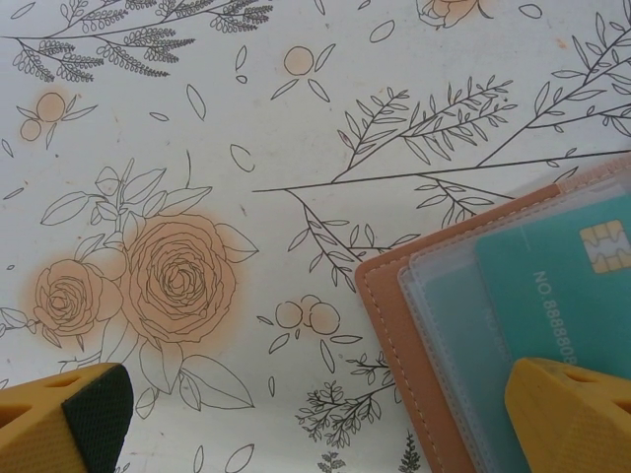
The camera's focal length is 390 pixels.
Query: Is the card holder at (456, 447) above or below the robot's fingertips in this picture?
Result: Below.
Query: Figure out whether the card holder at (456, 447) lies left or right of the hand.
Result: Right.
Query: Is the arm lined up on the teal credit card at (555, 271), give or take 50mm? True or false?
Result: False.
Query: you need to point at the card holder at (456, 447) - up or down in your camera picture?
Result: Down.
